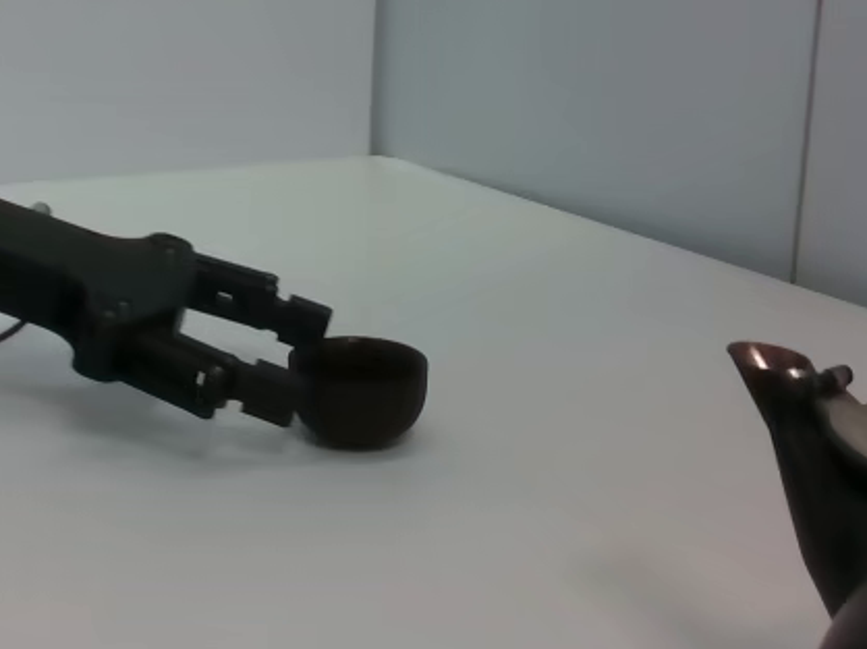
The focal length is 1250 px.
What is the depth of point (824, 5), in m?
0.649
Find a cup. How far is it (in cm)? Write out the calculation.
Location: (361, 392)
Endpoints: (297, 393), (426, 393)
Apparent size = 426 - 297 = 129 px
Actual size ≈ 4.6 cm
Depth = focal length * actual size / apparent size = 1250 * 4.6 / 129 = 44.6 cm
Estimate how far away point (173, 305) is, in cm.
44.1
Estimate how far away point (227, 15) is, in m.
0.898
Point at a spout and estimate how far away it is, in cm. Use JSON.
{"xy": [820, 444], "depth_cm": 27.8}
